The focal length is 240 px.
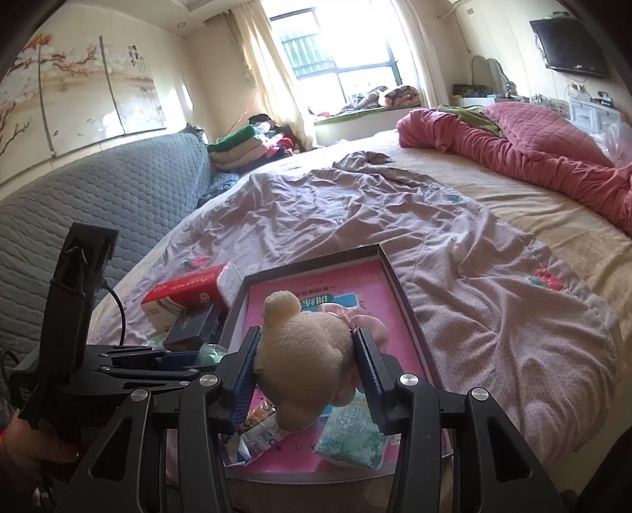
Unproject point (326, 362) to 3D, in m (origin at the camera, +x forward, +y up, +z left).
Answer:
(0.100, -0.040, -0.006)

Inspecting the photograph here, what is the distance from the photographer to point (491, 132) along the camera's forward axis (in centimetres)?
62.2

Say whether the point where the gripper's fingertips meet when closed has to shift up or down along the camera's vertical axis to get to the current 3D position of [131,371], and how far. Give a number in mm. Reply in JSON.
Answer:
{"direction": "down", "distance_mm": 26}

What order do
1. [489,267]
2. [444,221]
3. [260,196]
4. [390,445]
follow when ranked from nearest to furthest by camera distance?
[390,445] → [489,267] → [444,221] → [260,196]

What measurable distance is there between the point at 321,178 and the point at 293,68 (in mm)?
3186

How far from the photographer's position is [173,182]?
1.22 m

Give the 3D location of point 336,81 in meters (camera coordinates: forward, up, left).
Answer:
(2.769, 2.751, -0.367)

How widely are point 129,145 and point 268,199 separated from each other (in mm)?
1020

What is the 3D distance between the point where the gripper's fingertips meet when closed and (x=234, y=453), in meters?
0.15

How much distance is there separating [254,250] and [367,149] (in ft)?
3.31

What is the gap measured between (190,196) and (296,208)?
1.01 meters

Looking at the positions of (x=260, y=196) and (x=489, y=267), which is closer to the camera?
(x=489, y=267)

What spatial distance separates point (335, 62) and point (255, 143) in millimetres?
2301

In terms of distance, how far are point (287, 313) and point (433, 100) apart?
3.23 meters

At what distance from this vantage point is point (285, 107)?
7.422 feet

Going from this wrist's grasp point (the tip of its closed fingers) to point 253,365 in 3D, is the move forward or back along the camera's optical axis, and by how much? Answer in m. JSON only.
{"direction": "back", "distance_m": 0.030}

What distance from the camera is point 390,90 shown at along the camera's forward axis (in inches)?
90.03

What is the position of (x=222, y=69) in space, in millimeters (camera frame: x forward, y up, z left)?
(2074, 2462, 1093)

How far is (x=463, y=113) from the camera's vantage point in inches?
29.16

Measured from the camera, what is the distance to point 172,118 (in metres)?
1.61

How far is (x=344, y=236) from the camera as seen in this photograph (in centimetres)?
44.8

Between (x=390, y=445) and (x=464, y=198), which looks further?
(x=464, y=198)

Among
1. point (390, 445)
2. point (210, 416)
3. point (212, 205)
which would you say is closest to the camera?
point (210, 416)

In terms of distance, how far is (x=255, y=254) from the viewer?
1.787ft

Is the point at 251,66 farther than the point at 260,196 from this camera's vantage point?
Yes

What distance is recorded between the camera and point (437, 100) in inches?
83.63

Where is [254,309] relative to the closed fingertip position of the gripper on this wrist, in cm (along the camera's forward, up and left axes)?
(23.2, -2.3, 8.8)
